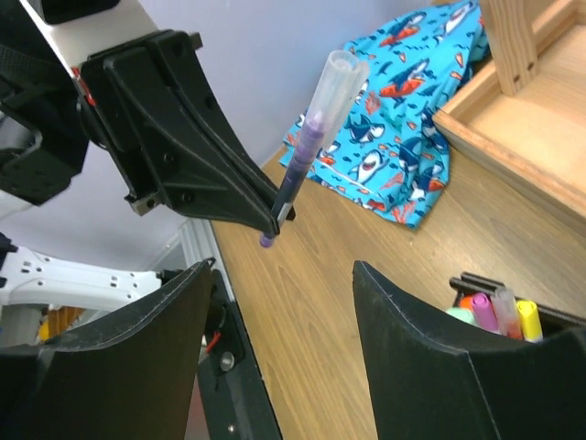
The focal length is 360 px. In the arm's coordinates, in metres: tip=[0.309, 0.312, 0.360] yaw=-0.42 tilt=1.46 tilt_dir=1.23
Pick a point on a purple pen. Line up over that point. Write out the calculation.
Purple pen: pixel (344, 73)
Spot straight below the gripper: (470, 376)
Offset right in the image ≈ 0.055 m, after correcting for the viewing angle (in raw pixels, the point is left of the landing spot)
Offset up in the image ≈ 0.040 m
Image right, in the arm's axes = (cos(yaw), sin(yaw)) = (cos(-0.42), sin(-0.42)) = (0.913, -0.408)
Image up, in the arm's axes = (-sin(yaw), cos(yaw)) = (0.408, 0.913)
Move = offset right × image right + offset up × image up = 0.055 × (0.913, -0.408) + 0.040 × (0.408, 0.913) = (0.067, 0.014) m
New position = tip + move = (0.309, 0.312) + (0.067, 0.014) = (0.376, 0.326) m
Distance to move = √(0.067² + 0.014²) = 0.068 m
Already lined up (within 0.02 m)? 0.068 ≥ 0.02, so no
